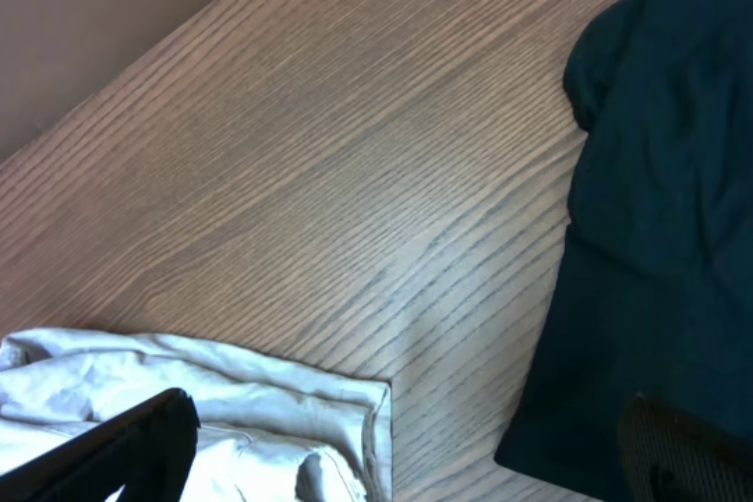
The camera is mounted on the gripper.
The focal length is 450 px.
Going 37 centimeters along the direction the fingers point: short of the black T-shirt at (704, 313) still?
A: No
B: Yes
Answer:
A
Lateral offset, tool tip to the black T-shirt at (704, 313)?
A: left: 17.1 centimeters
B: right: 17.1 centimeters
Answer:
B
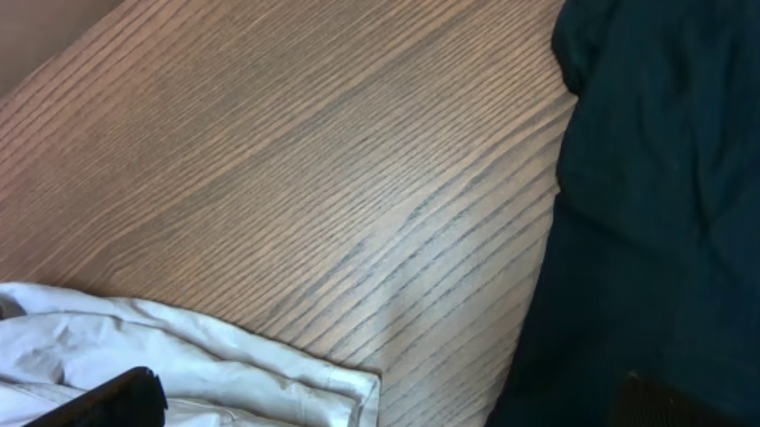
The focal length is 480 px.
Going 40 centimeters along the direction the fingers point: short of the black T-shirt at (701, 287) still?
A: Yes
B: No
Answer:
B
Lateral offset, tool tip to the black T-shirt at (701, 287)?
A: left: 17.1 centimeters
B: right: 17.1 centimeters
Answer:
B
